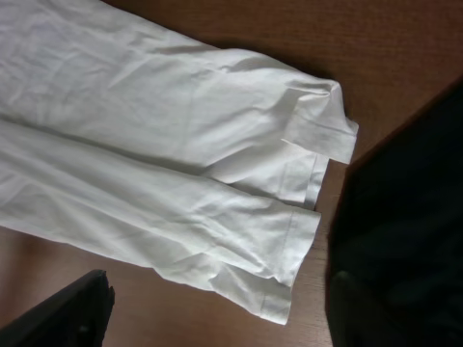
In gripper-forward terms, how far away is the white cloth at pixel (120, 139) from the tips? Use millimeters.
237 mm more.
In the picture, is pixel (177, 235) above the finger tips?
Yes.
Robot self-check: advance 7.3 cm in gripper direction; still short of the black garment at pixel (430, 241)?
yes
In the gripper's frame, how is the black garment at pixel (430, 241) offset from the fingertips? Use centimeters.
Using the gripper's own axes, the move from the fingertips to the black garment at pixel (430, 241) is 18.6 cm to the right, 9.8 cm down and 15.4 cm forward.
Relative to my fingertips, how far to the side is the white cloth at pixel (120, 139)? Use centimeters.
For the white cloth at pixel (120, 139): 10.4 cm to the left.
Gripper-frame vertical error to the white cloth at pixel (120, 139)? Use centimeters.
The gripper's vertical error to the white cloth at pixel (120, 139), expressed in its own frame, is 3.2 cm down.
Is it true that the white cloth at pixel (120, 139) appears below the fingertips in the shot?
No.
